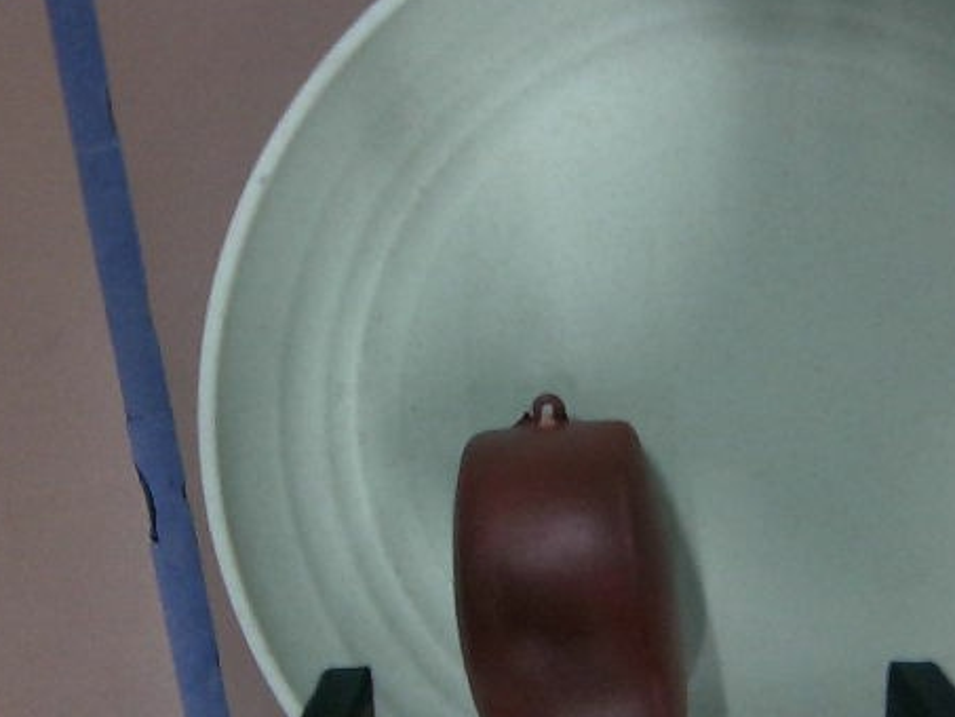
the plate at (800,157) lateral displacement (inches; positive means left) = -1.3
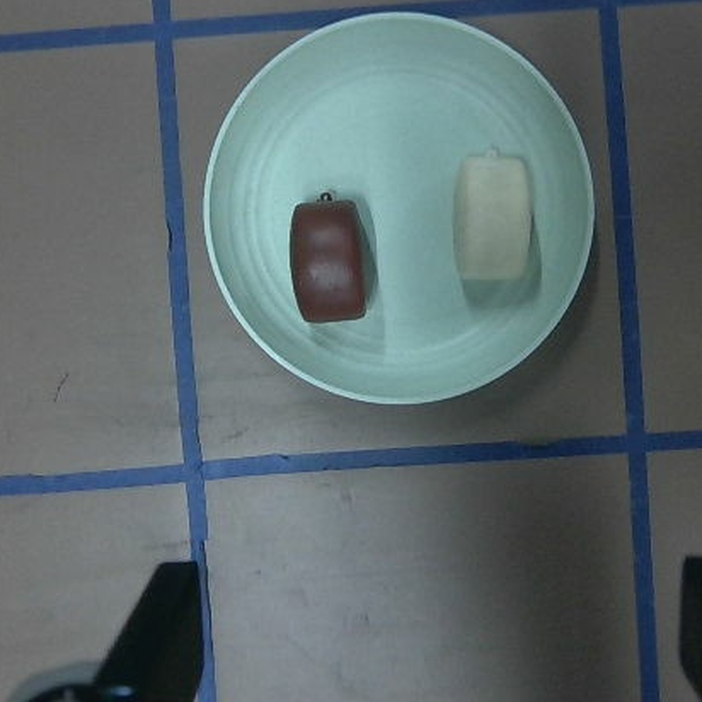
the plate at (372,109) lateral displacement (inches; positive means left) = 0.5
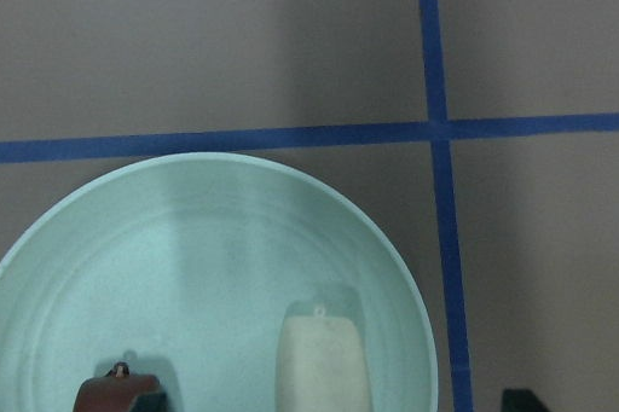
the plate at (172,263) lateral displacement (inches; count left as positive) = 2.6
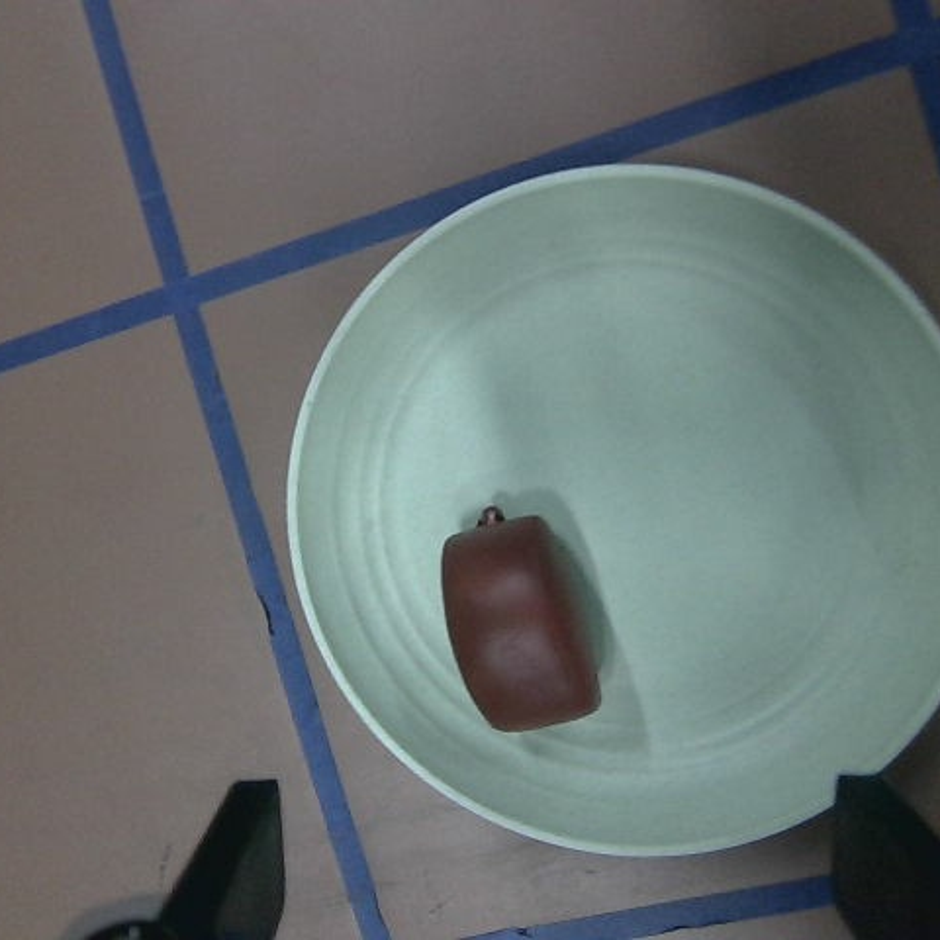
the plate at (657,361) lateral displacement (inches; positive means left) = -1.6
